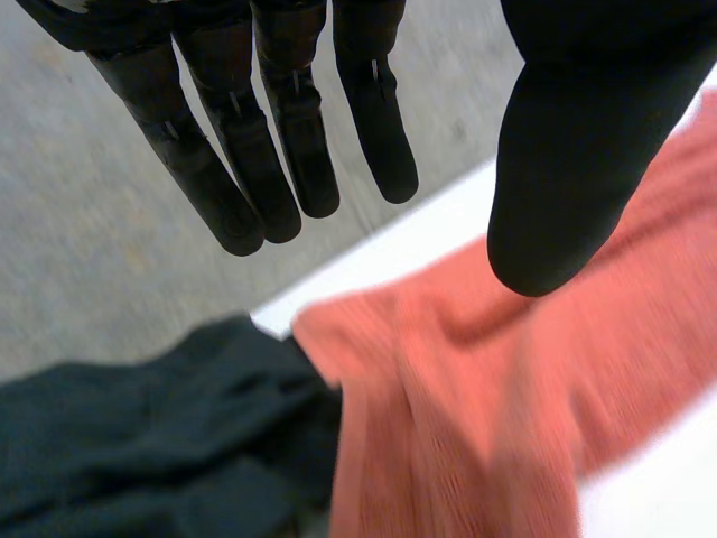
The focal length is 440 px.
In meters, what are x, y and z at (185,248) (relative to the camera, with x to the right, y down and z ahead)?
(-0.243, -0.034, 0.611)

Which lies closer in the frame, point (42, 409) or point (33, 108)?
point (42, 409)

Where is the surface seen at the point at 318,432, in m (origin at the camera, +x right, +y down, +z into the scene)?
(-0.023, 0.091, 0.250)

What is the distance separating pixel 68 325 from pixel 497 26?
2.574ft

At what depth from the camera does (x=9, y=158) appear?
51.7 cm

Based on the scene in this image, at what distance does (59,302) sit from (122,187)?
169 mm

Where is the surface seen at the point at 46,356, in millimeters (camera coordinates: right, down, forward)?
(-412, 111, 573)

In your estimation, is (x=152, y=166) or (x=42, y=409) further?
(x=152, y=166)

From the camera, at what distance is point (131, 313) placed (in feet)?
1.967

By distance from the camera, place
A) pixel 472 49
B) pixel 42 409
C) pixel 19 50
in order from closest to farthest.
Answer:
pixel 42 409 → pixel 19 50 → pixel 472 49

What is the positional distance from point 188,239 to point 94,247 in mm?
116

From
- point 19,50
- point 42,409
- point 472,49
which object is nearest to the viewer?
point 42,409

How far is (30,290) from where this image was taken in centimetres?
55.3

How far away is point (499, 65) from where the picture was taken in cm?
73.1

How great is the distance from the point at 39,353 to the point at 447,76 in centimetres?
71.5

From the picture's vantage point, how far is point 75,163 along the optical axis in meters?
0.542

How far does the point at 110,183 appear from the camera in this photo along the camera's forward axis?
0.561 metres

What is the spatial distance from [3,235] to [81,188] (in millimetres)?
104

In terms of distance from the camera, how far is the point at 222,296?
645 mm

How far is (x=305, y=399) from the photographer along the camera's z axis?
10.46 inches

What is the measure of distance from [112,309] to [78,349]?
0.222 ft

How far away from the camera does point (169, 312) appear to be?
0.619 metres
